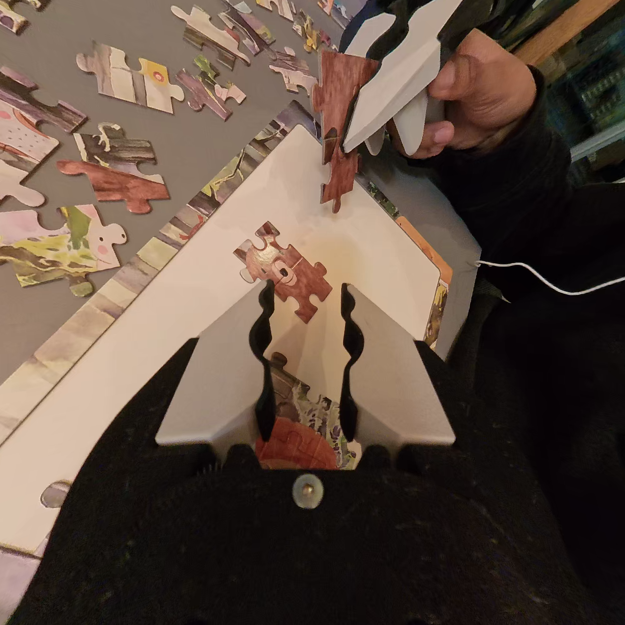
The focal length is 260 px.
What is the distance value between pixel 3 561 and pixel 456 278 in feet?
1.122

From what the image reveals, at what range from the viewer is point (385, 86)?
131 millimetres

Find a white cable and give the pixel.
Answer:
(552, 287)

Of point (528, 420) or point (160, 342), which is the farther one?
point (528, 420)

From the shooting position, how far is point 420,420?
0.222 feet

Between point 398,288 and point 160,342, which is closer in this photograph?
point 160,342

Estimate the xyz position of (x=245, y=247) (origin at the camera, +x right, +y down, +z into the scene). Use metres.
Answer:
(-0.041, -0.040, 0.159)

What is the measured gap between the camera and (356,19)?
17.2 cm

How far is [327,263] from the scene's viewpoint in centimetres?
19.0

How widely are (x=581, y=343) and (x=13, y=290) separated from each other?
34.2 cm

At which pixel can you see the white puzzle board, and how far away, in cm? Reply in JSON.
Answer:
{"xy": [169, 338], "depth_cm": 12.8}

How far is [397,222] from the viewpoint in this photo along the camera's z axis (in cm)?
24.3

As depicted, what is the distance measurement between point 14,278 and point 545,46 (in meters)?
2.890

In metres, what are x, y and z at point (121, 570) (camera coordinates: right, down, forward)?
(-0.030, 0.040, 0.041)

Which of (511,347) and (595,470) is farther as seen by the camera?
(511,347)

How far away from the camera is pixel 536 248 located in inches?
11.68

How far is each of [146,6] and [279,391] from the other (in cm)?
24.1

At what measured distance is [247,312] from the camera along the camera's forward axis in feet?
0.357

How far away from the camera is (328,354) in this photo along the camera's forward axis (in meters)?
0.175
